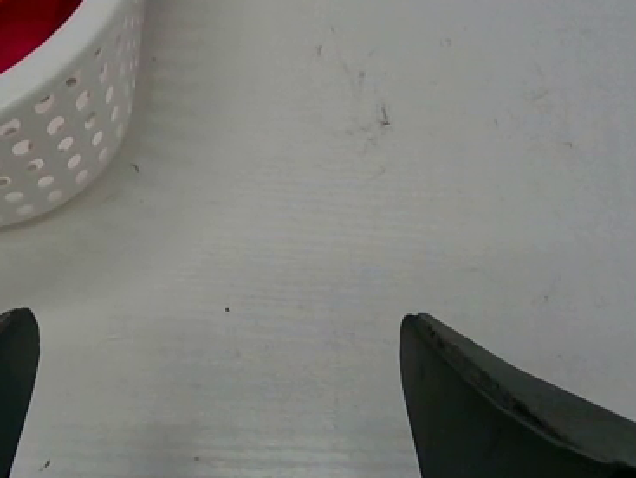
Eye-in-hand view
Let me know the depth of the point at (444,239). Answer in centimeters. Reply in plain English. The depth of the point at (444,239) is 24.1 centimeters.
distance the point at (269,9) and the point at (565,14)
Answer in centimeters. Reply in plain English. Taking depth into account, the point at (269,9) and the point at (565,14) are 12.2 centimeters apart.
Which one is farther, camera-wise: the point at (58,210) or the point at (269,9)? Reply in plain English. Measured from the camera, the farther of the point at (58,210) and the point at (269,9) is the point at (269,9).
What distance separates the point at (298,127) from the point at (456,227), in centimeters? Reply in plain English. The real-world distance between the point at (298,127) and the point at (456,227) is approximately 7.1 centimeters.
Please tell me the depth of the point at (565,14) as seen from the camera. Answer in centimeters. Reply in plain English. The point at (565,14) has a depth from the camera of 29.1 centimeters.
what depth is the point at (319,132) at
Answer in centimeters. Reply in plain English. The z-distance from the camera to the point at (319,132) is 26.3 centimeters.
